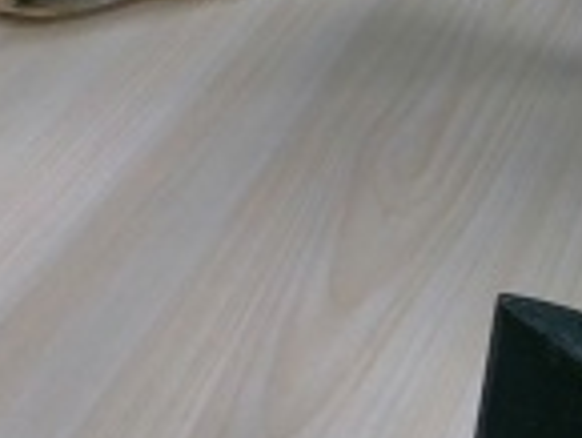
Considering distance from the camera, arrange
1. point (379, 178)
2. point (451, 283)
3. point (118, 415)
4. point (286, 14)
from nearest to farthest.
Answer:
point (118, 415), point (451, 283), point (379, 178), point (286, 14)

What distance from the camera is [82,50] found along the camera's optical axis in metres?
0.27

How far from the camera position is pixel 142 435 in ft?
0.61

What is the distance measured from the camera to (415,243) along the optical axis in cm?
24.3

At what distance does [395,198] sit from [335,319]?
0.05m

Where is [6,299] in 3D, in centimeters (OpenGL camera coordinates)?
(-6.8, -1.9, -20.1)

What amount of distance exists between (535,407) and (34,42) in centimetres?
21.0

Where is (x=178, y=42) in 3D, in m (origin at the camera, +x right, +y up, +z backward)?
(-0.036, 0.055, -0.277)

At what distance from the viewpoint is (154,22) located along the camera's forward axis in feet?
0.93

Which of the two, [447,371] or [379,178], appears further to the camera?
[379,178]

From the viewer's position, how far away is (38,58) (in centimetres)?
25.9

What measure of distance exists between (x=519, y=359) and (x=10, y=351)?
0.422ft

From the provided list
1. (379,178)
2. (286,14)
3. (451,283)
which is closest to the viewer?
(451,283)

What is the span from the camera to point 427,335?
0.22m

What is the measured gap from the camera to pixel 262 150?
0.832 ft

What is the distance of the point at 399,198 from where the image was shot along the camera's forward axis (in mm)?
252

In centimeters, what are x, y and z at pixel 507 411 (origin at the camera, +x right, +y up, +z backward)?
(2.4, -2.2, -10.3)

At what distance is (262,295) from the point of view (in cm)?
22.0

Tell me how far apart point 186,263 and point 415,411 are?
66 millimetres

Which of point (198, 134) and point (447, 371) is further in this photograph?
point (198, 134)

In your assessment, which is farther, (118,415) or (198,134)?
(198,134)

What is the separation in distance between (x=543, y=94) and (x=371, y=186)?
0.253 ft

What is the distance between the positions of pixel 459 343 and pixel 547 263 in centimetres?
4.1
